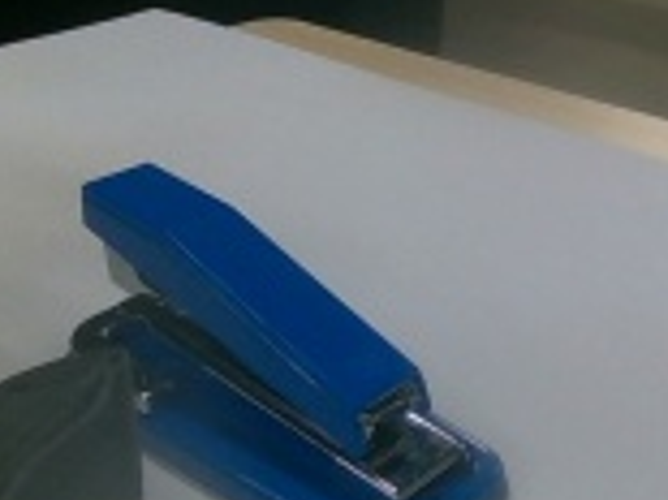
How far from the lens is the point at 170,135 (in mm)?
462

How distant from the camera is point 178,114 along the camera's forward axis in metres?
0.49

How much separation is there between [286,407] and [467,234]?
0.484 ft

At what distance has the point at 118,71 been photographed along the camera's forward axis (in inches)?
21.72

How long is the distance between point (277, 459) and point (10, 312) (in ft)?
0.44

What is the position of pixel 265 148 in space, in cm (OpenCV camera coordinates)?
(-2.9, -4.6, 44.4)

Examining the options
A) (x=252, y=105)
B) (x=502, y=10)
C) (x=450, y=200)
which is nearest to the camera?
(x=450, y=200)

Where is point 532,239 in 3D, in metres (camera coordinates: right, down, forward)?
(0.076, -0.004, 0.354)

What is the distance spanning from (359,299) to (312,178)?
10.4cm

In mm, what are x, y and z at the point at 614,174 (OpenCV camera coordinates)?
(123, -33, 400)

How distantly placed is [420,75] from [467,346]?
0.33 metres

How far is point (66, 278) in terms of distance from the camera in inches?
13.65

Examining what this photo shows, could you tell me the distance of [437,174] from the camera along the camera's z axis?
0.41 meters

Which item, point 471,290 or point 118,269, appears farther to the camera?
point 471,290

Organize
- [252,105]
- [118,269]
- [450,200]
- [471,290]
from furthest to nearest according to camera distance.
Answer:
1. [252,105]
2. [450,200]
3. [471,290]
4. [118,269]

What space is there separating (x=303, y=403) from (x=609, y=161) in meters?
0.24

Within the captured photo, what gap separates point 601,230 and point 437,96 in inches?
6.53

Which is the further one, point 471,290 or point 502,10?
point 502,10

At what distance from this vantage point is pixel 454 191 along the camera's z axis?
0.39m

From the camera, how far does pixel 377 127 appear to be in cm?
46.3

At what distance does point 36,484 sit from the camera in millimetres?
73

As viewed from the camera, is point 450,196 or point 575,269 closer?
point 575,269

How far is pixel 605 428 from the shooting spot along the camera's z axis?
0.824 feet
